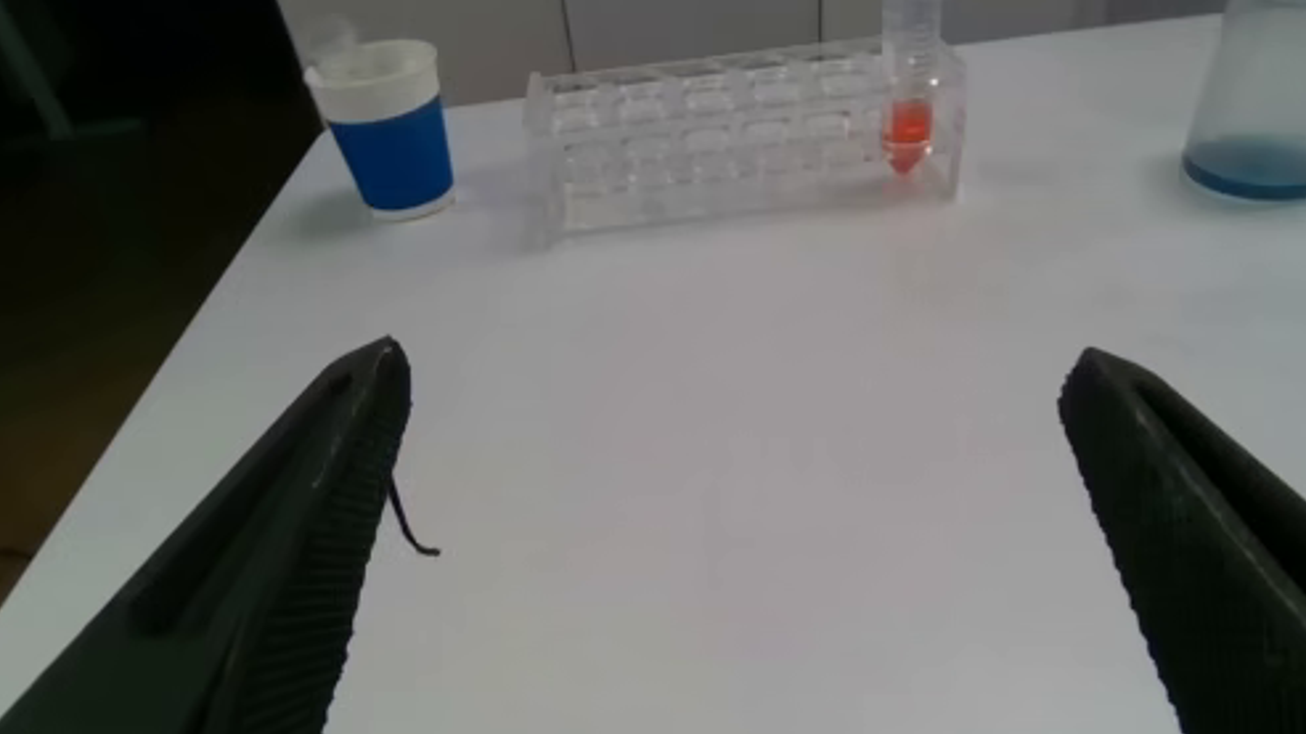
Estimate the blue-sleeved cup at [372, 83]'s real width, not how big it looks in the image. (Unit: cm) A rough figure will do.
6 cm
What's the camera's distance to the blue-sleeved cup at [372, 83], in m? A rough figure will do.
0.48 m
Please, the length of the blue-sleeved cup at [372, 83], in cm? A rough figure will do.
11 cm
